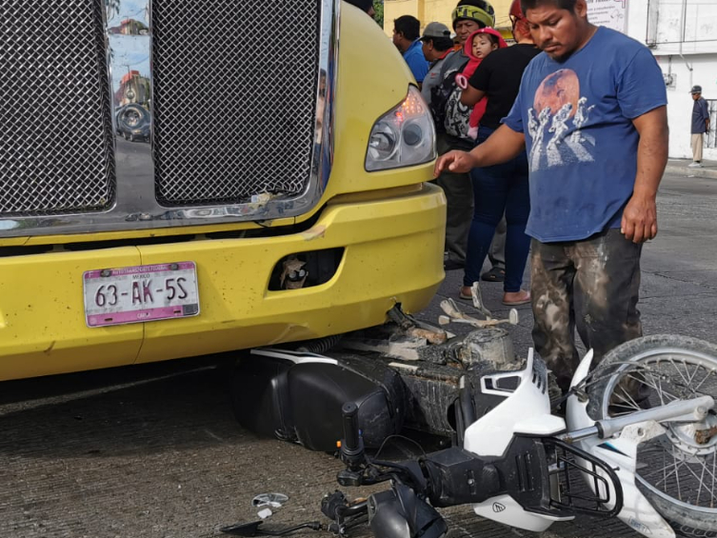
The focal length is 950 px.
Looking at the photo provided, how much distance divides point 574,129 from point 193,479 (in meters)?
1.75

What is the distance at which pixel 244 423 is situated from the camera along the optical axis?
353 centimetres

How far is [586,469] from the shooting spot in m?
2.66

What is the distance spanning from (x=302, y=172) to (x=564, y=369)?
124 cm

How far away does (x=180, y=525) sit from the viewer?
2.85m

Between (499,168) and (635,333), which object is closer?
(635,333)

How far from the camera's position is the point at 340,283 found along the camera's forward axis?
10.5 feet

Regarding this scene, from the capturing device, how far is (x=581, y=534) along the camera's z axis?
2862mm

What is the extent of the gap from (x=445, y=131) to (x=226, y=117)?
3454mm

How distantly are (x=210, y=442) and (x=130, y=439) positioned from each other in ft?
0.96

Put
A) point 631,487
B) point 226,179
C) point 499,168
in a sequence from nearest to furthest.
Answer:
point 631,487
point 226,179
point 499,168

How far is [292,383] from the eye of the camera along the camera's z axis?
10.7 ft

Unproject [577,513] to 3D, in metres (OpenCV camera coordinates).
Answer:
(0.61, 0.68, 2.70)

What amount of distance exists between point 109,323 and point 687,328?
11.4 ft

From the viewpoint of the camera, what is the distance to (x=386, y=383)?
9.81 feet

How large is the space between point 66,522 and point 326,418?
0.85 m

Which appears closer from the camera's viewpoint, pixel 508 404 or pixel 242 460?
pixel 508 404

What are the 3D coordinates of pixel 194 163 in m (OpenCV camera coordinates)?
(-0.51, -0.33, 2.99)

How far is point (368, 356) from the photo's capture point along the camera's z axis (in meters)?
3.40

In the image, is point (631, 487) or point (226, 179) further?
point (226, 179)

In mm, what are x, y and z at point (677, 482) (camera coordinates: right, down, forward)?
(986, 657, 2964)

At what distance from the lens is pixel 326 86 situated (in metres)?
3.15

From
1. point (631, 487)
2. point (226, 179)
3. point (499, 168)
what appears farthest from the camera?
point (499, 168)
